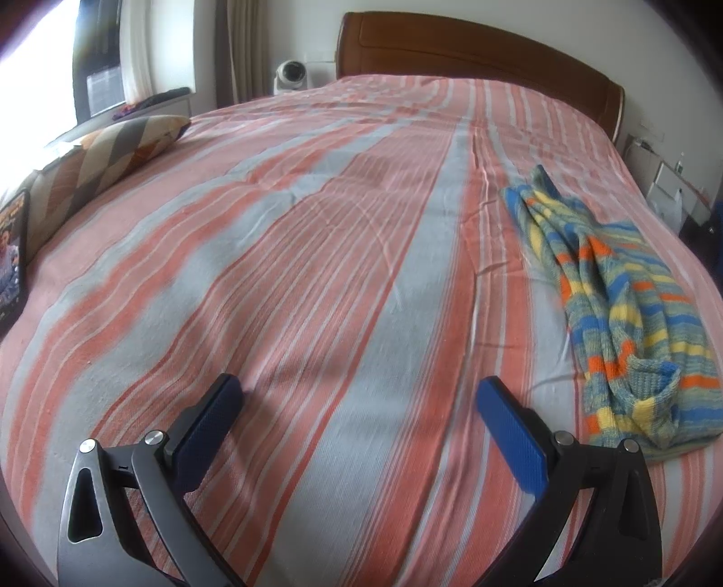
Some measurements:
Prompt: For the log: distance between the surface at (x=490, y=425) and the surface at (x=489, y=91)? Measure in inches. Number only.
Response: 51.1

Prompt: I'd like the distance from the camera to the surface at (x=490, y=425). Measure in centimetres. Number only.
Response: 7.4

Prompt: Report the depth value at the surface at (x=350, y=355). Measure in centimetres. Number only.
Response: 9.5

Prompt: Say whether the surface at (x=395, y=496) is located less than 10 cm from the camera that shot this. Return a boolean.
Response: true

